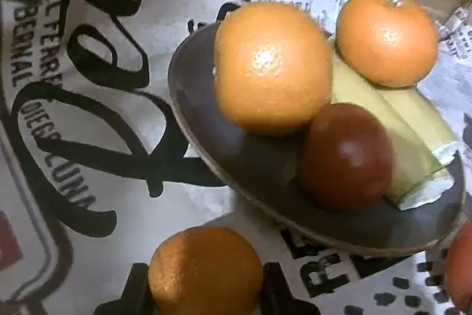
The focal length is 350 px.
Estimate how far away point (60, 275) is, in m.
0.126
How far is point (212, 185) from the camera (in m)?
0.163
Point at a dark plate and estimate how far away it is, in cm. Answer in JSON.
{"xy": [242, 170], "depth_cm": 15.3}
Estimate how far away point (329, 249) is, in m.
0.155
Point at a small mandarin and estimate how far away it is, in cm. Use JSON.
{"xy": [204, 279], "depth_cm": 9.8}
